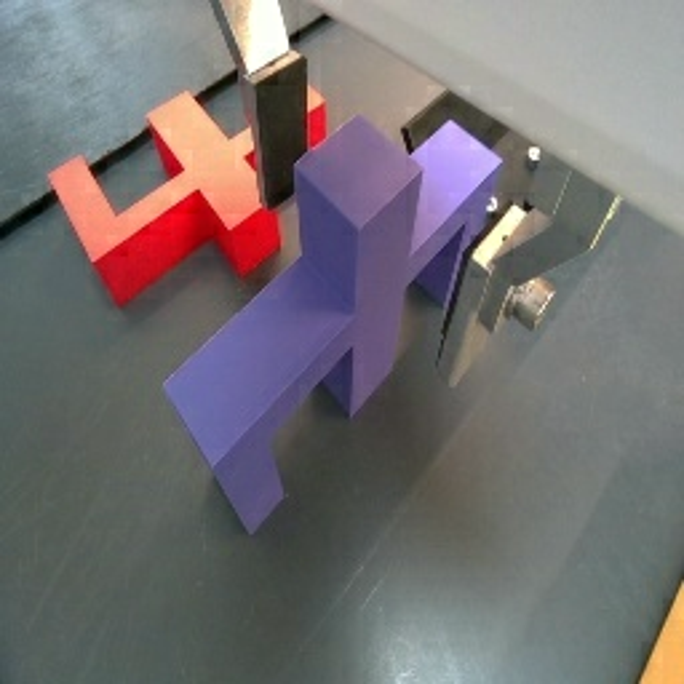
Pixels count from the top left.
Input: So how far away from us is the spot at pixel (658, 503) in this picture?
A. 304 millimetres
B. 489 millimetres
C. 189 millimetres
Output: C
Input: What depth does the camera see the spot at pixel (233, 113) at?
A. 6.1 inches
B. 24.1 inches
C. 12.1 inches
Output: C
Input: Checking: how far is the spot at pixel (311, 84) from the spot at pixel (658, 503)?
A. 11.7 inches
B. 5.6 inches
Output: A
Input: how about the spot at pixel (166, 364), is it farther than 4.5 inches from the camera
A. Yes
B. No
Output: A
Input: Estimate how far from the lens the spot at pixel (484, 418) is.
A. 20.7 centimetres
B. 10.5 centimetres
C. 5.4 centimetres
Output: A
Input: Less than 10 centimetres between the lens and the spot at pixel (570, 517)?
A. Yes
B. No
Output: B
